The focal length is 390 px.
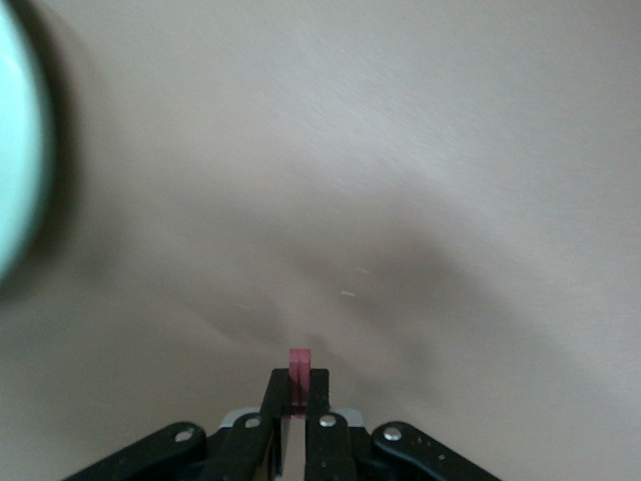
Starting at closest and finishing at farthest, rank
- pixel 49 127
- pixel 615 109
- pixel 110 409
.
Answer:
pixel 615 109
pixel 49 127
pixel 110 409

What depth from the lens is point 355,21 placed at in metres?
0.162

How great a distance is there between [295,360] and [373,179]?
8.3 cm

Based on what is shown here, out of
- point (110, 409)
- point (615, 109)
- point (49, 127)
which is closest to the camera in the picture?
point (615, 109)

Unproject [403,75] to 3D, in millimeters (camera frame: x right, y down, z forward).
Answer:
(33, -71, 162)

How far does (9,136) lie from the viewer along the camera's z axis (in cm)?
17.3

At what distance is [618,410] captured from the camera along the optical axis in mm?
172

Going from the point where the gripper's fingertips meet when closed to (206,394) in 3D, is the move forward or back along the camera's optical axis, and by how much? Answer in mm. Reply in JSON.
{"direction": "forward", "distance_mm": 32}

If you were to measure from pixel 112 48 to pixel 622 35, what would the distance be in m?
0.214

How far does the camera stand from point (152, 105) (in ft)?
0.581

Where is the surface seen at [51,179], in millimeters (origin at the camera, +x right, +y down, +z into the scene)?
(-133, -32, 188)

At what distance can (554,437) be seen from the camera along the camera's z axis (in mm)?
178

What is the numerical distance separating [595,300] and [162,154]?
0.670 feet

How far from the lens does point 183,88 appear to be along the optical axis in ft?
0.572

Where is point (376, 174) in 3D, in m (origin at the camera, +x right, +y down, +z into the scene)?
(0.023, -0.031, 0.170)

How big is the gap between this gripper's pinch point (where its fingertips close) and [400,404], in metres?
0.053

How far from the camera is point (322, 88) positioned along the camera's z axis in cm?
16.7

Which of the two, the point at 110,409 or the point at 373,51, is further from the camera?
the point at 110,409

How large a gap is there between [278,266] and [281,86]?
0.263ft

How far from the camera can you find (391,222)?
0.172 m

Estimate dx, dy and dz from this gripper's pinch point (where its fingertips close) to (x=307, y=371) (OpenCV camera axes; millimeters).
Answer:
(4, -13, -14)

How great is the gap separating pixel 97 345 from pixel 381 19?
207 millimetres

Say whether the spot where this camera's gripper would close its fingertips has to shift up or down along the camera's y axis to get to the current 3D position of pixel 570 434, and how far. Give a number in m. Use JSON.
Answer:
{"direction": "down", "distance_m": 0.025}

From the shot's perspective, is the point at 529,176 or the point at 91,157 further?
the point at 91,157

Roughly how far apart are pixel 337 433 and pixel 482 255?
0.101 meters

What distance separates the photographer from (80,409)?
0.680 feet
